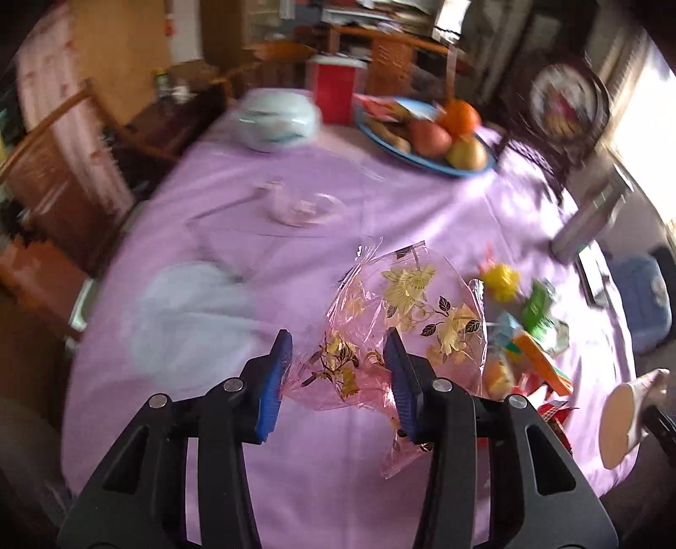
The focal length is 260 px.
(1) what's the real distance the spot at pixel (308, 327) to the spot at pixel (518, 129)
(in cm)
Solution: 60.7 cm
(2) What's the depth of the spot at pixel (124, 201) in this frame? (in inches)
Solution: 49.4 in
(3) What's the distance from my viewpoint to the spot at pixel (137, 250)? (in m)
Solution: 0.266 m
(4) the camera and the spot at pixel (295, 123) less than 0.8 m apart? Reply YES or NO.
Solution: YES
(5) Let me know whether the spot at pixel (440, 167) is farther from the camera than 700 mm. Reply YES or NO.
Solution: NO
